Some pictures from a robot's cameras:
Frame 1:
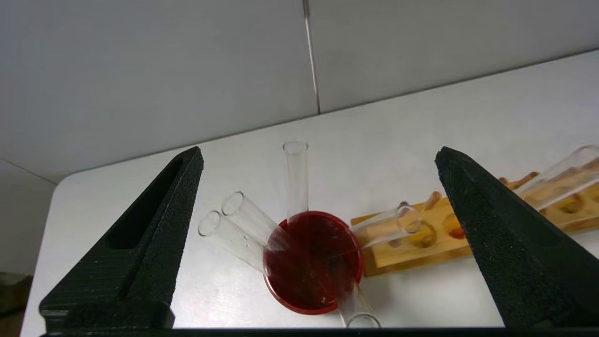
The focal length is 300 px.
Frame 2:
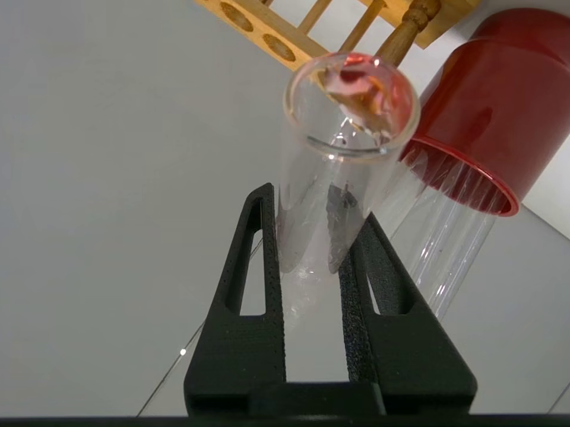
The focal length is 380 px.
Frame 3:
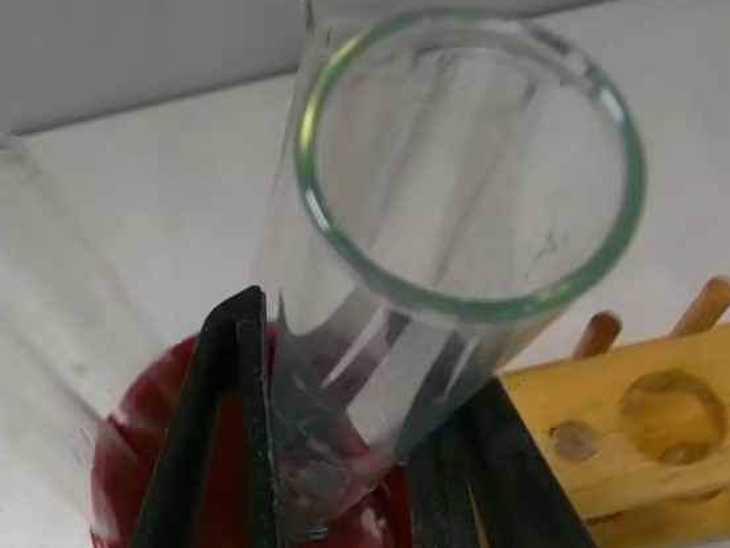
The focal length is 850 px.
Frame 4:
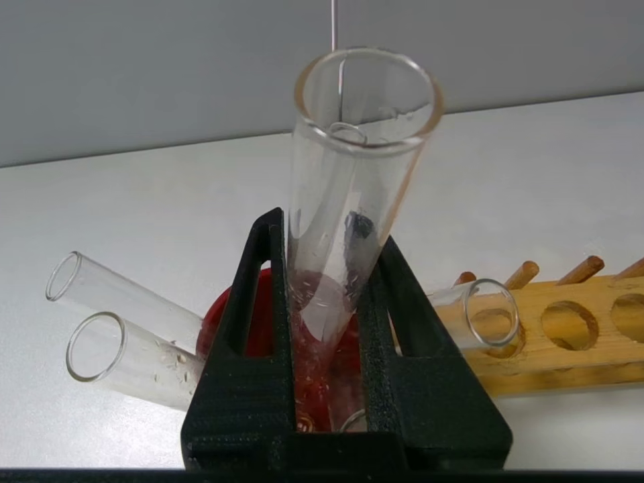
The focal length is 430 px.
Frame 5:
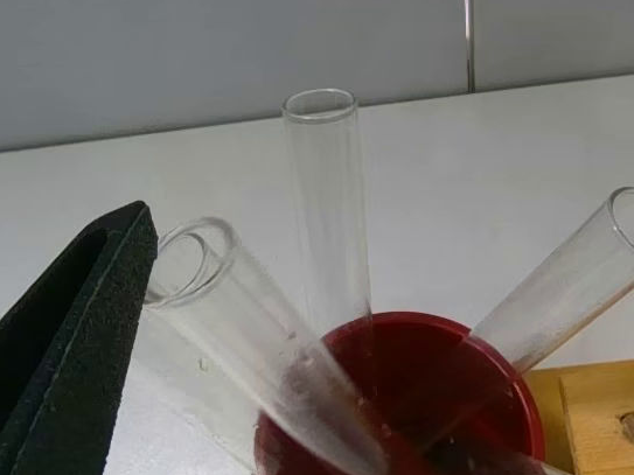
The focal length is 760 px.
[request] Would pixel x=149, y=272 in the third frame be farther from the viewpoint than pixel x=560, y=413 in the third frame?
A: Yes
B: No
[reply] A: Yes
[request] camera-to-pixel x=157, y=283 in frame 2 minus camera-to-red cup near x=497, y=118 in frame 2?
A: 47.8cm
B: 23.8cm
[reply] B: 23.8cm
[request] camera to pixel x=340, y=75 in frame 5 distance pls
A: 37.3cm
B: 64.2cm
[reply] A: 37.3cm
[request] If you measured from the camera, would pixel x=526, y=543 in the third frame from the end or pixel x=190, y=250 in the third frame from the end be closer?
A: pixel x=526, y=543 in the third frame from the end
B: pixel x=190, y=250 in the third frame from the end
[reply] A: pixel x=526, y=543 in the third frame from the end
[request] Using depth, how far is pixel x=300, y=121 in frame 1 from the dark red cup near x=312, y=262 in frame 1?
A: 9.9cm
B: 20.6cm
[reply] B: 20.6cm
